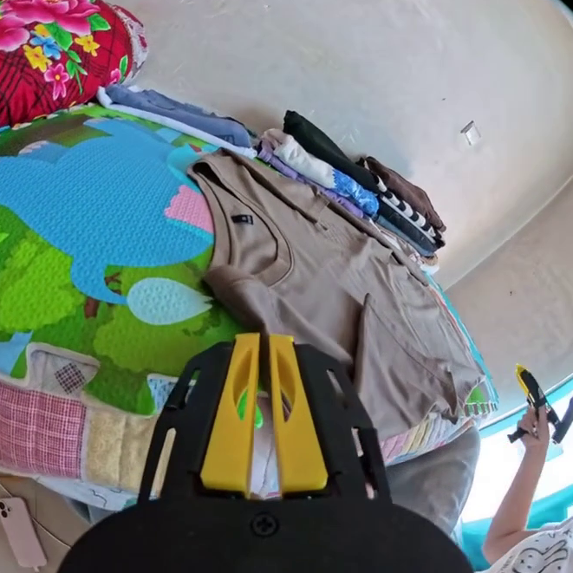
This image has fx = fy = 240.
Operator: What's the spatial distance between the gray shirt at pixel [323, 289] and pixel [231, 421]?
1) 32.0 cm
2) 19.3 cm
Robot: 1)
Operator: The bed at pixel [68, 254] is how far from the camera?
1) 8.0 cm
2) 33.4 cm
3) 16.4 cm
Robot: 3)
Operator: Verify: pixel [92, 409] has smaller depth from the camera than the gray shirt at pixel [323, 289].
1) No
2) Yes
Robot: 2)
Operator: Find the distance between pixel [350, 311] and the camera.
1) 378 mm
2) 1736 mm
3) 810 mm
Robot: 1)
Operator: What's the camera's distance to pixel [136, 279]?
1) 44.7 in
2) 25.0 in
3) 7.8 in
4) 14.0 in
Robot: 3)
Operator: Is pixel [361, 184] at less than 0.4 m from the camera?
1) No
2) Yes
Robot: 1)
